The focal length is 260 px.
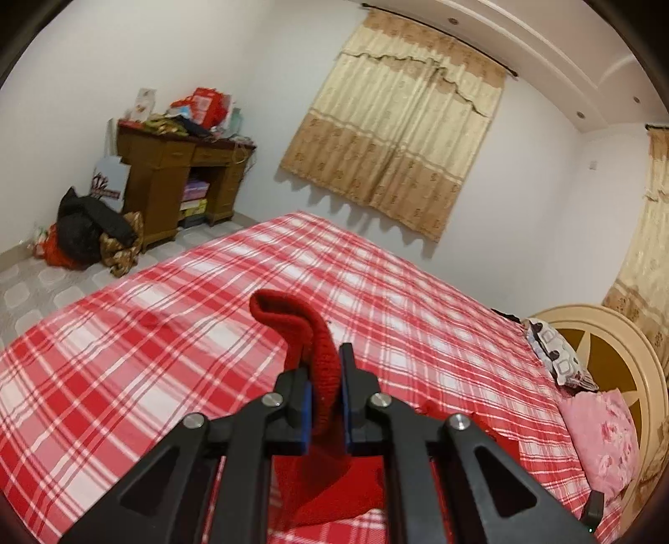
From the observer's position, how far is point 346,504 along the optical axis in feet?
0.765

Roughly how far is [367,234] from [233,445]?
2.227 meters

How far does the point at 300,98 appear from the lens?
6.036ft

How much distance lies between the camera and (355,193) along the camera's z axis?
2.026m

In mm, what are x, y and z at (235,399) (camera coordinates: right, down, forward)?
(-126, 157, 314)

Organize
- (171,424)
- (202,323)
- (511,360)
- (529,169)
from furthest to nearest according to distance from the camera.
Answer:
(529,169) > (511,360) > (202,323) > (171,424)

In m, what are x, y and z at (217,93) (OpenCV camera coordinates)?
(-0.869, -1.529, 1.481)

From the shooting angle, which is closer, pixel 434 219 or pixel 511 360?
pixel 511 360

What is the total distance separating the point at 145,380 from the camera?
0.256 meters

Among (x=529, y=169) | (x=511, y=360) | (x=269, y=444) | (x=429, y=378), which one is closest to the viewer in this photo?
(x=269, y=444)

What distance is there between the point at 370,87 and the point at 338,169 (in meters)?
0.814

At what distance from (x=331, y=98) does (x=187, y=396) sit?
89.82 inches

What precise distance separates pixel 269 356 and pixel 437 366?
1.425ft

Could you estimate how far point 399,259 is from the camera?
135.2cm

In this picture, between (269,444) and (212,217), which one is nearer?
(269,444)

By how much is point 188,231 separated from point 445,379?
6.825ft

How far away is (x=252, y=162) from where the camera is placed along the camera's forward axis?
214.2 centimetres

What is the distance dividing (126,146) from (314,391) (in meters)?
1.887

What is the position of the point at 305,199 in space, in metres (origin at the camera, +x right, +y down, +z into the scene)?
(-0.184, -0.763, 2.190)

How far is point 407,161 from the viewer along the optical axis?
72.53 inches

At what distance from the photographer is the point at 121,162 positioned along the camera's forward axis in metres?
1.136

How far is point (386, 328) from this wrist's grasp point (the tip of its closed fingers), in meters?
0.558

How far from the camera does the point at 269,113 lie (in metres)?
1.933

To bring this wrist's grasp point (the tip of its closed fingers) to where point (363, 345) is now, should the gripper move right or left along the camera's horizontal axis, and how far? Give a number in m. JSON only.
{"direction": "right", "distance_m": 0.083}

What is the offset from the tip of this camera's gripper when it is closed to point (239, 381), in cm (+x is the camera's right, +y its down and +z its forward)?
(-12.7, 10.6, 21.1)

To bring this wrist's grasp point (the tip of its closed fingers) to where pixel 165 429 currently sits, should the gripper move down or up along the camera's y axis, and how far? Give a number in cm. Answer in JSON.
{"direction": "down", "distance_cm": 13.5}
